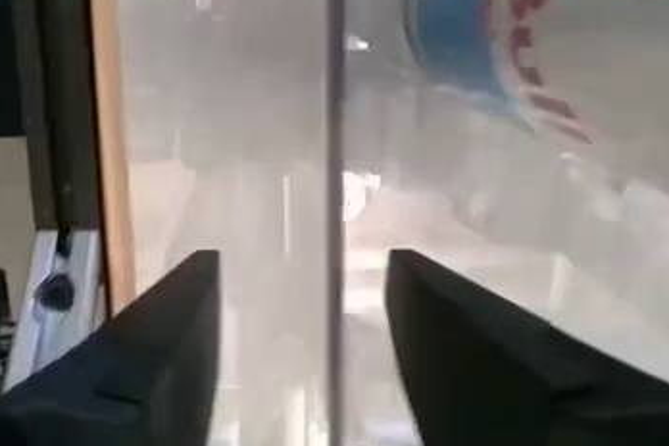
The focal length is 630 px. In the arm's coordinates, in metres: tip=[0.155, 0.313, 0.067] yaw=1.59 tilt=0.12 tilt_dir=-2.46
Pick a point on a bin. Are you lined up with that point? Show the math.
Bin: pixel (337, 110)
Where the gripper would land: (309, 148)
Offset right in the image ≈ 0.008 m
Offset up in the image ≈ 0.013 m
Image right, in the arm's axes = (cos(yaw), sin(yaw)) = (cos(1.59), sin(1.59)) = (-0.019, 1.000)
Image up, in the arm's axes = (-sin(yaw), cos(yaw)) = (-1.000, -0.019)
Move = offset right * image right + offset up * image up = 0.008 * (-0.019, 1.000) + 0.013 * (-1.000, -0.019) = (-0.013, 0.008) m
New position = tip + move = (0.155, 0.313) + (-0.013, 0.008) = (0.142, 0.321) m
Length of the move = sqrt((-0.013)^2 + 0.008^2) = 0.015 m
Lined up (within 0.02 m)? 0.015 < 0.02, so yes
